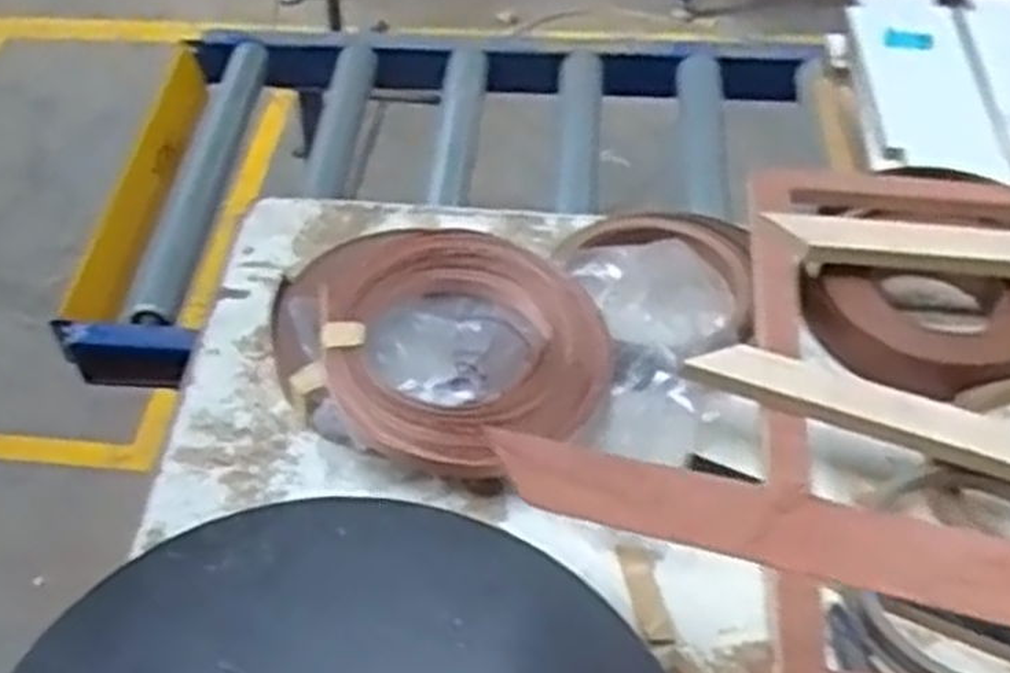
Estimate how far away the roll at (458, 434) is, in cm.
87.9
